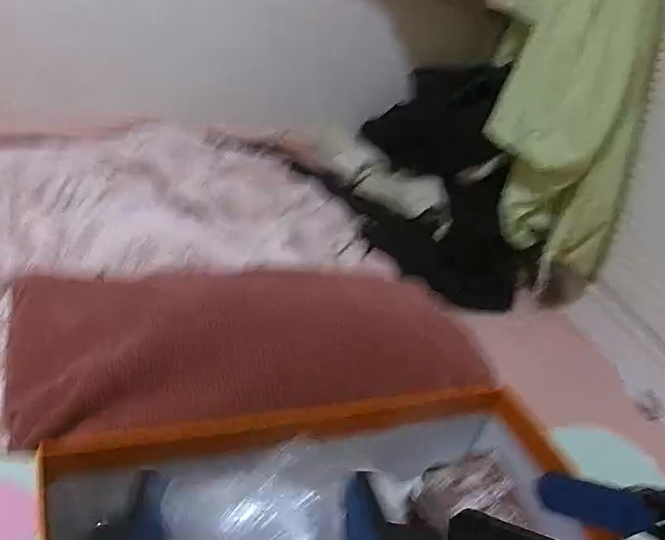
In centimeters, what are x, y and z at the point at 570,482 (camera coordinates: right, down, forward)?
(12.0, 9.7, 21.3)

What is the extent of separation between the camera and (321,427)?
22.2 centimetres

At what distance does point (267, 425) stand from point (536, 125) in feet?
3.060

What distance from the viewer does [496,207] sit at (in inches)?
44.63

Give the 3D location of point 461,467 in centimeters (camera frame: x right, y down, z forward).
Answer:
(7.3, 10.3, 25.3)

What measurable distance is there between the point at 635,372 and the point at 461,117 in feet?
2.250

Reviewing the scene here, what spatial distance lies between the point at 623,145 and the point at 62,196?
1.044m

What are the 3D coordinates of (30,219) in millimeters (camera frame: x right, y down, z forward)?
(-441, -90, 655)

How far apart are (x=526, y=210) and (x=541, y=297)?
0.727 feet

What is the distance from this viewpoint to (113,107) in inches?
44.03

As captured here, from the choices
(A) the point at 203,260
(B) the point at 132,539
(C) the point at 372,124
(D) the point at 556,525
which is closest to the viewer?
(B) the point at 132,539

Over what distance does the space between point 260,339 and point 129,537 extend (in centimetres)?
22.4

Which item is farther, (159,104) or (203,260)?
(159,104)

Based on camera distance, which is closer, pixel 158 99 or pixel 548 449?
pixel 548 449

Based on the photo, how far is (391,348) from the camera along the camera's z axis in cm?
32.8

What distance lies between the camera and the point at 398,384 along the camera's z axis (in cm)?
31.0

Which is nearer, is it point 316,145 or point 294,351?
point 294,351

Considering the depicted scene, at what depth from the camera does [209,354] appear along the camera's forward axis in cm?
28.9

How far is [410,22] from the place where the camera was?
48.77 inches

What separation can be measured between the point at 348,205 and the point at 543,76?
52.6 centimetres

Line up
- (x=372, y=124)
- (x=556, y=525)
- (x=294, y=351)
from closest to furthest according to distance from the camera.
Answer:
(x=556, y=525)
(x=294, y=351)
(x=372, y=124)

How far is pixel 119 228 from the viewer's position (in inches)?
20.18

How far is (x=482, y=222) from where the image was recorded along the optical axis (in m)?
1.131
